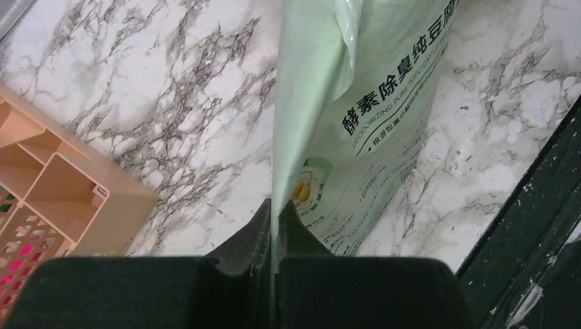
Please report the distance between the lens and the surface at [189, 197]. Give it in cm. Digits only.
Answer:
38
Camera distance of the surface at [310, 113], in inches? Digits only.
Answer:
4
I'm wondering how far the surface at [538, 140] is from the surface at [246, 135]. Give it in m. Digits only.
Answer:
0.34
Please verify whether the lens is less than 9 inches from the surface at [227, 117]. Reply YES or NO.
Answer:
NO
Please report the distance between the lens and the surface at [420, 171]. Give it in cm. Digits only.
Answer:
34
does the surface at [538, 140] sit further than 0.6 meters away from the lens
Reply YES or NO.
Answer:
NO
